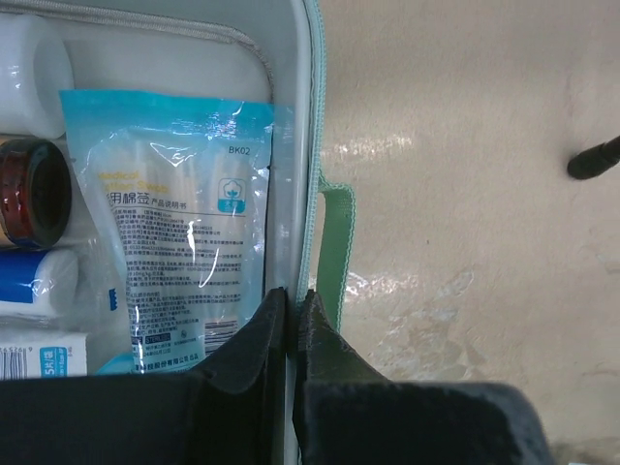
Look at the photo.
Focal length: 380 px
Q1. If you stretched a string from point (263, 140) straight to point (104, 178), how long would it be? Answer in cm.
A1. approx. 7 centimetres

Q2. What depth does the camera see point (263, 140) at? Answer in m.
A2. approx. 0.18 metres

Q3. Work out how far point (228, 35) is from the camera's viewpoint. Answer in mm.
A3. approx. 184 millimetres

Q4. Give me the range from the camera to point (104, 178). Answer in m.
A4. approx. 0.16 metres

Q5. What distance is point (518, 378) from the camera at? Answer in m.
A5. approx. 0.27 metres

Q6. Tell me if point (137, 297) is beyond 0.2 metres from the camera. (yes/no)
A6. no

